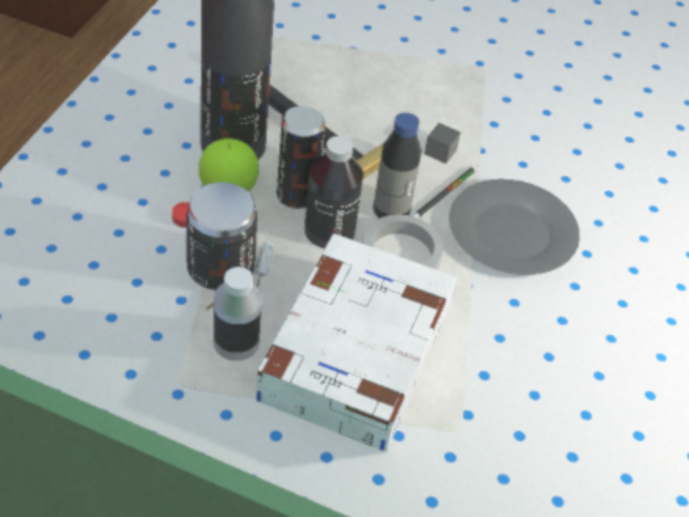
measured depth of the plate located at (x=514, y=227): 4.9 feet
the bottle located at (x=397, y=168) distance from lens: 4.6 feet
estimated depth of the box located at (x=355, y=341): 4.2 feet
farther from lens, the jar located at (x=220, y=233) or pixel (x=308, y=36): pixel (x=308, y=36)
pixel (x=595, y=459) camera range: 4.2 feet
Euclidean the plate located at (x=514, y=227)–the bottle located at (x=397, y=168): 0.6 feet
